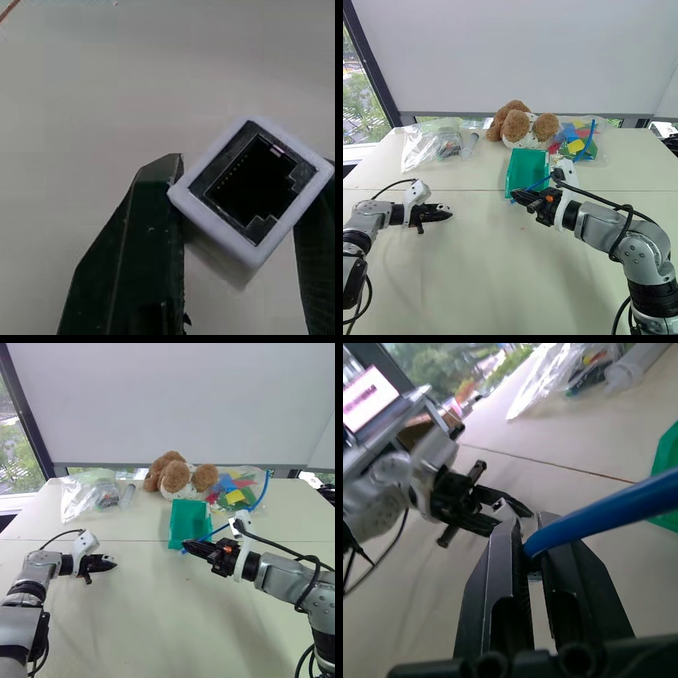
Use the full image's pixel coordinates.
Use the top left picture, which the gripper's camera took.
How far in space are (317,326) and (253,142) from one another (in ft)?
0.11

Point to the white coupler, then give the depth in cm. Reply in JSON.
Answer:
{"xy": [251, 194], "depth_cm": 7.5}

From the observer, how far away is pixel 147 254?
2.58 inches

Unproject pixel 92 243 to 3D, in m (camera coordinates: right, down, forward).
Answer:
(-0.011, 0.012, 0.070)

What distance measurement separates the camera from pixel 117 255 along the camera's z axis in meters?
0.07

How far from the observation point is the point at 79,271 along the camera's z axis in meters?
0.07

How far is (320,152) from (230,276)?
72mm

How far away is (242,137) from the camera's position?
0.08 m

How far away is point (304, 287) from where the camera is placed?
0.08 metres

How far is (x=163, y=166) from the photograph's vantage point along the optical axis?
8.7 cm

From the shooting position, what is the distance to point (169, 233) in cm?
6.8

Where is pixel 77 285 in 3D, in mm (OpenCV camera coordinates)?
(-13, 17, 65)

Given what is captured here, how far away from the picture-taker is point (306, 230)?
0.268ft
